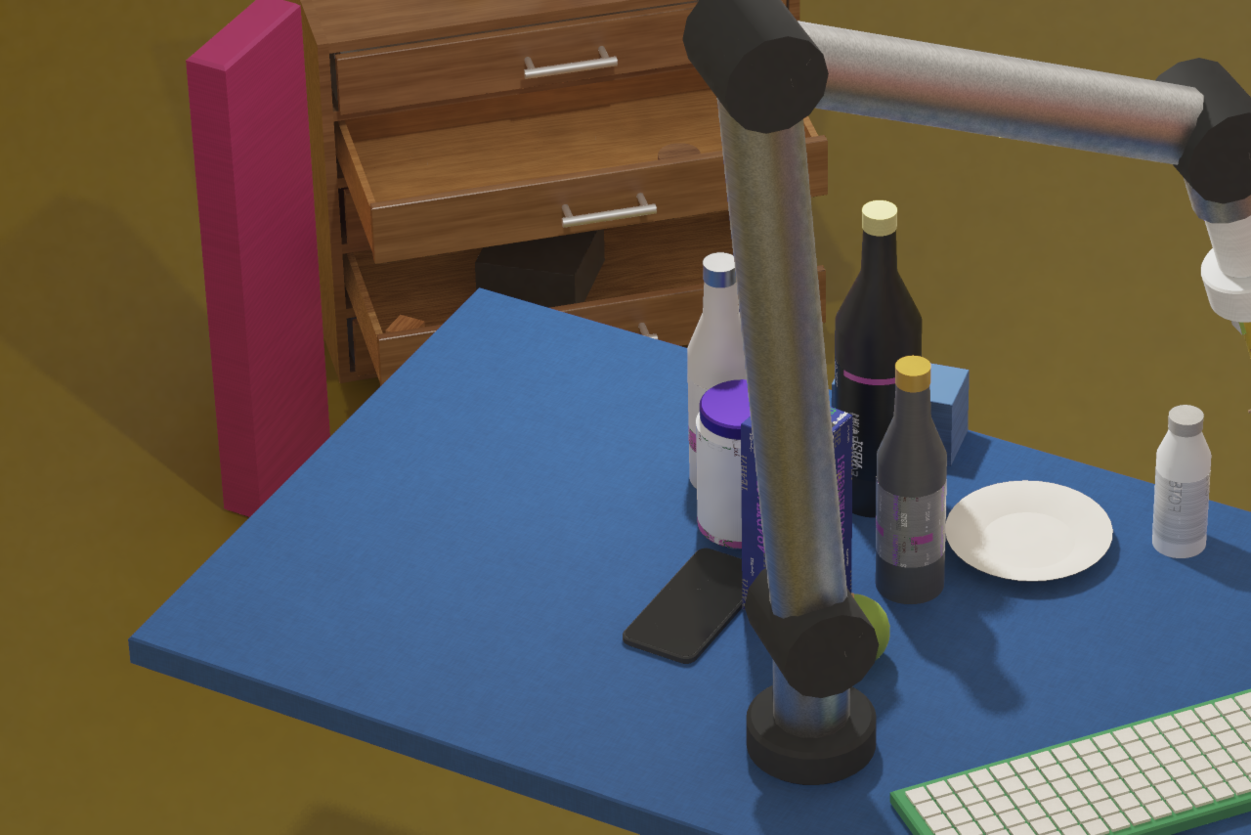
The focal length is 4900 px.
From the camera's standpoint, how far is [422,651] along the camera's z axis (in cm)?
420.1

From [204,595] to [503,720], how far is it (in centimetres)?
31.9

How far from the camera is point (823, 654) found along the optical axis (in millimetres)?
3973

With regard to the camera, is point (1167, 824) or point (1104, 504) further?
point (1104, 504)

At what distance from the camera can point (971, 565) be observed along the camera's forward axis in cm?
425.9

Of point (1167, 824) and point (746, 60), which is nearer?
point (746, 60)

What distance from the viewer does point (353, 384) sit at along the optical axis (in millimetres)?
5741

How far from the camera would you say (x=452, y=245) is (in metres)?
5.45

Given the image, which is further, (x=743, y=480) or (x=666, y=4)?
(x=666, y=4)

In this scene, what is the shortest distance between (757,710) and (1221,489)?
157.9 centimetres

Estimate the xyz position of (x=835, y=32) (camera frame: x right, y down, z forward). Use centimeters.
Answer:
(15.8, -29.0, 369.0)

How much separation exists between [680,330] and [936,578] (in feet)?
4.58

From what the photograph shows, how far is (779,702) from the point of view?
4.04 meters

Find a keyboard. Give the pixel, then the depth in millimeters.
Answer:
(1101,781), 4015 millimeters

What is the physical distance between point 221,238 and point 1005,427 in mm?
959

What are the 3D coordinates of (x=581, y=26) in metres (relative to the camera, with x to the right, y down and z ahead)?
(-0.050, -0.441, 5.532)

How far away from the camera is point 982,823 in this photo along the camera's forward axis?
3975 millimetres

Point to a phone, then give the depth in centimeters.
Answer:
(690, 608), 422.9 centimeters

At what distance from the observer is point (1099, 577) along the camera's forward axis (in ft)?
14.00
